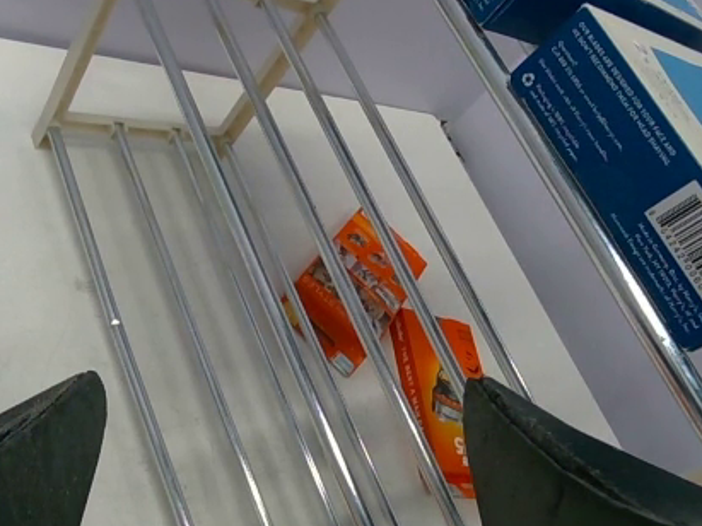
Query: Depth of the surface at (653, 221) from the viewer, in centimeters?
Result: 21.6 cm.
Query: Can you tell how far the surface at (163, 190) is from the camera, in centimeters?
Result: 61.2 cm.
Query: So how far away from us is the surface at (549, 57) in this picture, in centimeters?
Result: 23.5 cm.
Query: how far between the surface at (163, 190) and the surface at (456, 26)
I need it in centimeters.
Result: 41.0 cm.
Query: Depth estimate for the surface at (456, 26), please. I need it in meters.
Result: 0.261 m.
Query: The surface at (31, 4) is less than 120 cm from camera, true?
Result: Yep.
